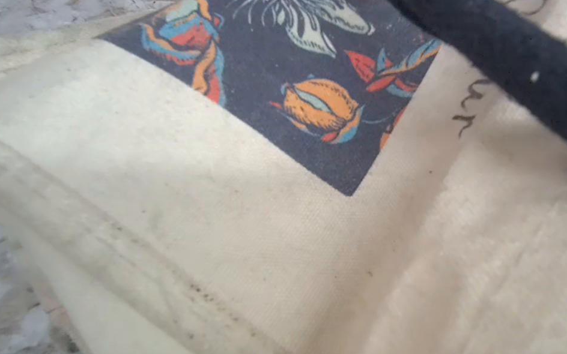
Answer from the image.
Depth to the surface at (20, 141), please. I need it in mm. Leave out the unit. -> 142
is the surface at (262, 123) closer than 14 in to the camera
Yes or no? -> yes
